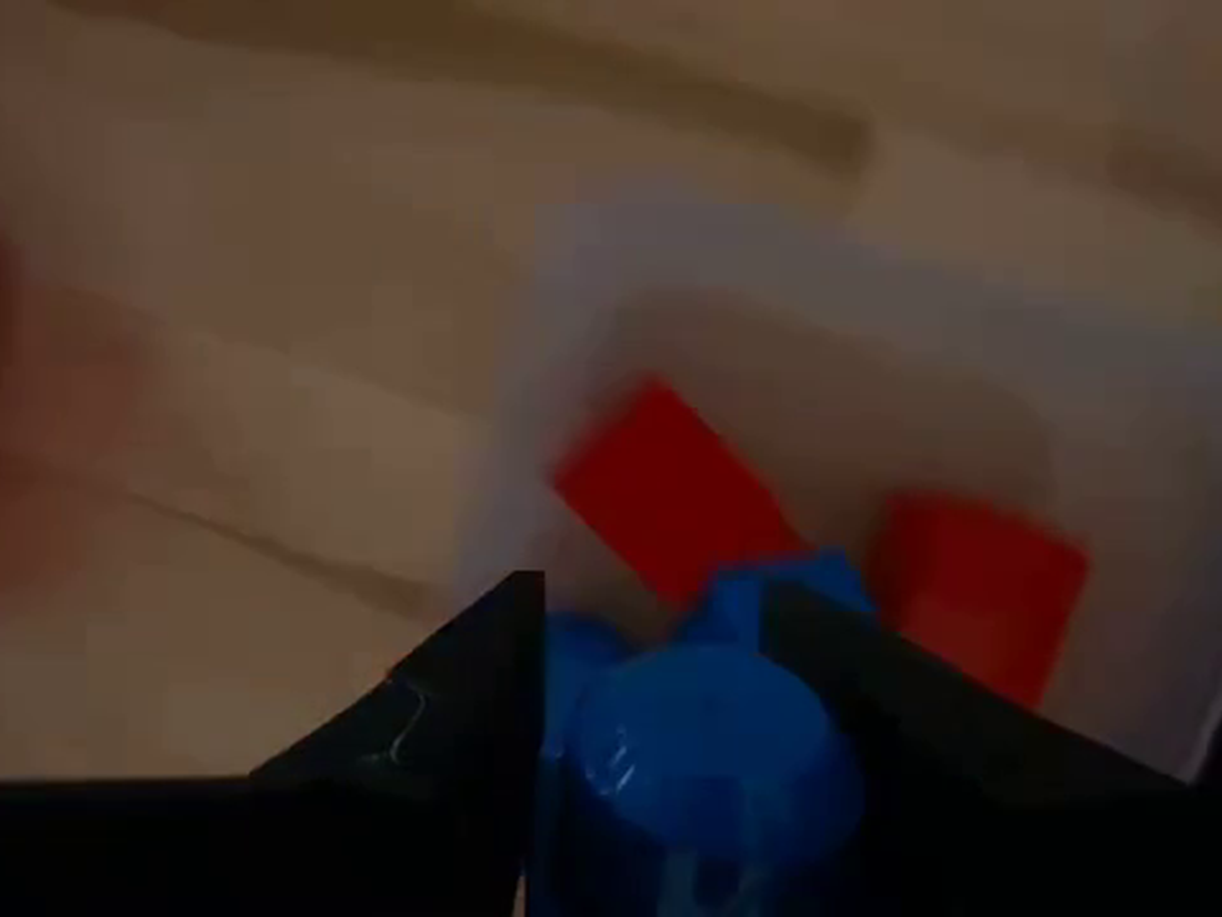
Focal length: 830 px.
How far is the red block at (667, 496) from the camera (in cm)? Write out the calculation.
True size ~ 3.8 cm
Endpoints: (600, 423), (729, 564)
Size in pixels = sqrt((729 - 600)**2 + (564 - 423)**2) = 191 px
Distance from the camera = focal length * true size / size in pixels = 830 * 3.8 / 191 = 16.5 cm
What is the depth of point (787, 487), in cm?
19.9
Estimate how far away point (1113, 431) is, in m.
0.190
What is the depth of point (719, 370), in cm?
19.7
